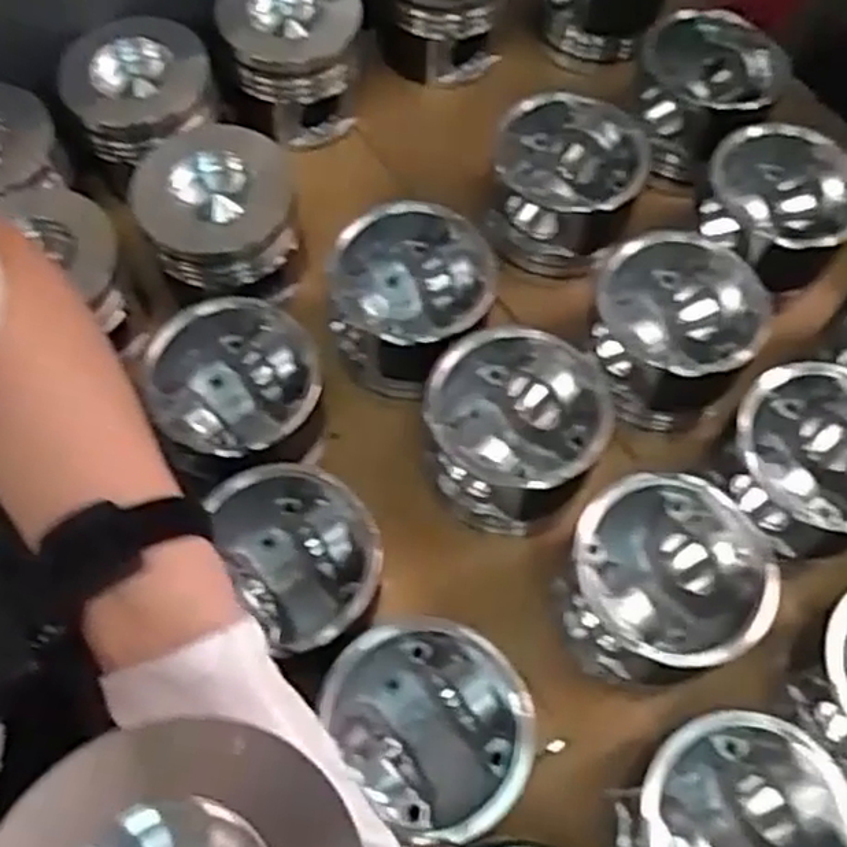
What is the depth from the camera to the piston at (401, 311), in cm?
62.7
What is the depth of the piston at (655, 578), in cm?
54.7
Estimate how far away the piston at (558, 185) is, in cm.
68.5
